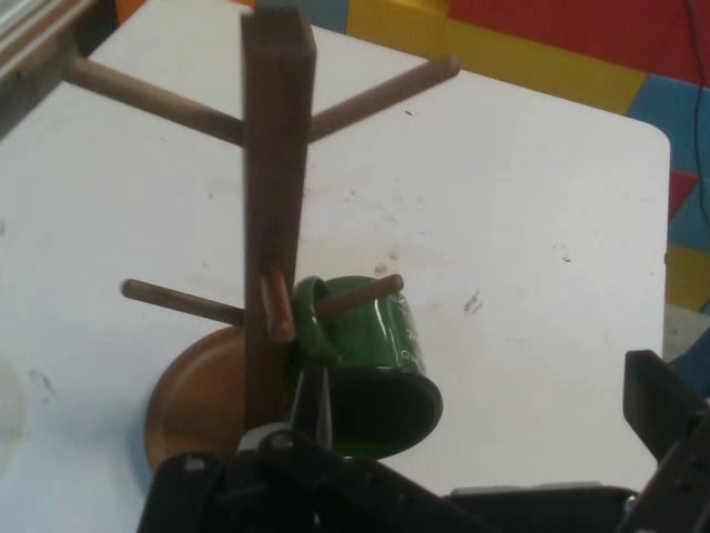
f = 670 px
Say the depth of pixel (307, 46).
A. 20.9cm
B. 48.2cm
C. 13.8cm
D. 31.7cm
A. 20.9cm
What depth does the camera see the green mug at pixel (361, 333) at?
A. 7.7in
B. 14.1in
B. 14.1in
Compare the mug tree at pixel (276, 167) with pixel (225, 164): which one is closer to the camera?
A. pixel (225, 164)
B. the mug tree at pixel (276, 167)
B. the mug tree at pixel (276, 167)
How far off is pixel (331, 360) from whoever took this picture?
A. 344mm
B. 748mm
A. 344mm
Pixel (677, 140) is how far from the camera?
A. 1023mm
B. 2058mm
A. 1023mm
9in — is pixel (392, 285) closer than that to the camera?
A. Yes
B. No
B. No
